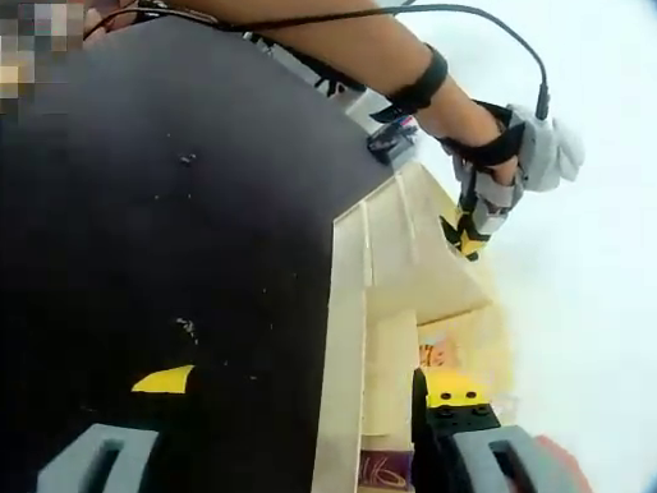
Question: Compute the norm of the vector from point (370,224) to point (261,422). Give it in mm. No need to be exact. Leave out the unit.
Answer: 239

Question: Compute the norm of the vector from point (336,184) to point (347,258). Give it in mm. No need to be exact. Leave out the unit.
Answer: 174

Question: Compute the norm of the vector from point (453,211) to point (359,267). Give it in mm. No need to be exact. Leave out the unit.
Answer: 152

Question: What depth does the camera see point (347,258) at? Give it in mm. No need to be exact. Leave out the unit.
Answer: 318

